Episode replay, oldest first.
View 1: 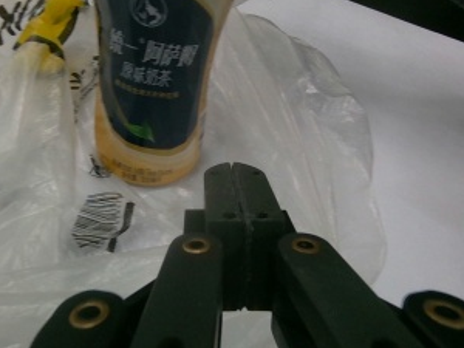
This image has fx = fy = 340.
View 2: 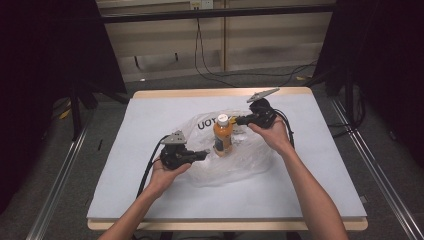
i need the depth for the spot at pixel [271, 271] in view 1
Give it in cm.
8.0 cm
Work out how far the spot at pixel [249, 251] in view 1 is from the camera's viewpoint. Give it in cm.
7.9 cm
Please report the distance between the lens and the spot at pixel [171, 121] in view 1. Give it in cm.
15.5 cm
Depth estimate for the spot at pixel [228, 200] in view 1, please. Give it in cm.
9.1 cm
